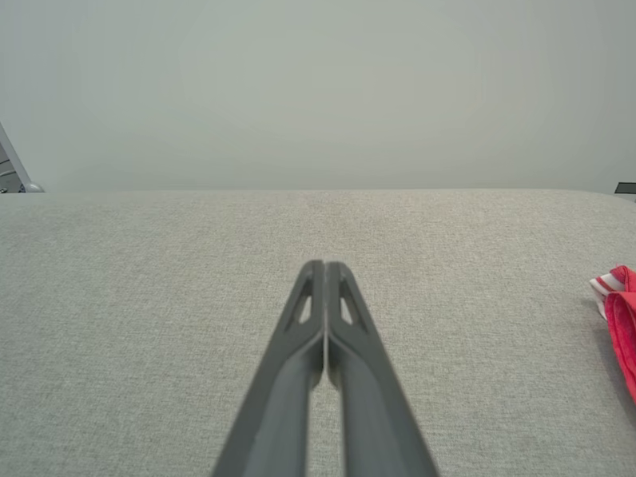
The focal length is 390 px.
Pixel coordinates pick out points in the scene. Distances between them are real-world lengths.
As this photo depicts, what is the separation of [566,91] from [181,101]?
602mm

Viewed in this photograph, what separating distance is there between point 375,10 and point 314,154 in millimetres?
240

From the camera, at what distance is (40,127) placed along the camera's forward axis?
754 millimetres

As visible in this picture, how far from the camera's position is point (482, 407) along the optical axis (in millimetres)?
245

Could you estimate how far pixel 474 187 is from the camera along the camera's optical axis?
66.8cm

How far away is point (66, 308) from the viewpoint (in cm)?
32.7

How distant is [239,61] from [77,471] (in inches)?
22.40

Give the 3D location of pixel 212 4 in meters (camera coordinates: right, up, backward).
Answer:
(-0.155, 0.346, -0.568)

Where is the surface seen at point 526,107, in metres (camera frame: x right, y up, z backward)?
(0.309, 0.194, -0.579)

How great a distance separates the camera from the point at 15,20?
631 mm

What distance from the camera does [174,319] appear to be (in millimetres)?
310

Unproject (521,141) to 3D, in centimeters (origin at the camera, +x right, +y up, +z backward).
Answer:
(31.6, 15.1, -60.9)

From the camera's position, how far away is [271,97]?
639mm

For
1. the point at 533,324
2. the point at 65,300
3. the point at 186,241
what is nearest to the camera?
the point at 533,324

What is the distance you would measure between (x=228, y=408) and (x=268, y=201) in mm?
275

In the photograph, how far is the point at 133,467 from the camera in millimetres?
225

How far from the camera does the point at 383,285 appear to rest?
0.334m

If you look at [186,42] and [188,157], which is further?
[188,157]

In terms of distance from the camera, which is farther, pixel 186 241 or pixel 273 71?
pixel 273 71

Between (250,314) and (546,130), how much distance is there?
0.539 m

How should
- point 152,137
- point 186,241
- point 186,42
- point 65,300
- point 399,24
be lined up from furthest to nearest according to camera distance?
point 152,137 → point 186,42 → point 399,24 → point 186,241 → point 65,300

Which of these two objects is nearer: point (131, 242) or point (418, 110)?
point (131, 242)

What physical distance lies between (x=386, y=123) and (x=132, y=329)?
48.7cm
